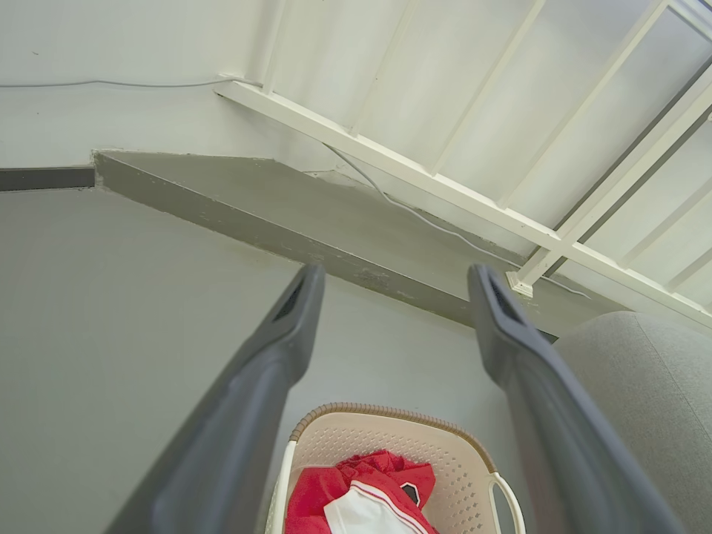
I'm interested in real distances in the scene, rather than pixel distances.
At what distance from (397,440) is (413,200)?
2.329 ft

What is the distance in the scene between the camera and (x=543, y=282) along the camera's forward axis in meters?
1.068

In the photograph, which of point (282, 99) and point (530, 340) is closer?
point (530, 340)

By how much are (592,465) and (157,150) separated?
85.0cm

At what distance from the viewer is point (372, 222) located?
35.49 inches

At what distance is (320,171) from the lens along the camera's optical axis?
982 mm

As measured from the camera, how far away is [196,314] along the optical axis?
617mm

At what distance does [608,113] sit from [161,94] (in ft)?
3.332

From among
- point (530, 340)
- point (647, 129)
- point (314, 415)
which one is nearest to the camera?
point (530, 340)

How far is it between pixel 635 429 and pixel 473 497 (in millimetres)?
251

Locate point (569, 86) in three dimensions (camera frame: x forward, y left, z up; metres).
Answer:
(0.825, -0.523, 0.444)

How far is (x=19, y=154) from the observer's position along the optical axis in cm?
60.0

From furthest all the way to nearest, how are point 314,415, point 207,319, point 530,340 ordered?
1. point 207,319
2. point 314,415
3. point 530,340

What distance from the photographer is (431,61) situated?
2.740ft

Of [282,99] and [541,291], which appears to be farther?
[541,291]

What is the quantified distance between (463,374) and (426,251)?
31.0 centimetres

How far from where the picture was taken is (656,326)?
1.848 feet

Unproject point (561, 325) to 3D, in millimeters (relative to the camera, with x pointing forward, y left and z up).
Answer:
(934, -552, -156)

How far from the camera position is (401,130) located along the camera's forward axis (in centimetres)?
95.5

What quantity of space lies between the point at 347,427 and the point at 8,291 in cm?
51.0

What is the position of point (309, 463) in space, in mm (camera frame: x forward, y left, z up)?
(499, 62, -266)

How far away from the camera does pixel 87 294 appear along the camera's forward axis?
0.565 metres

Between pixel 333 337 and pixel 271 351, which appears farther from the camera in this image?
pixel 333 337
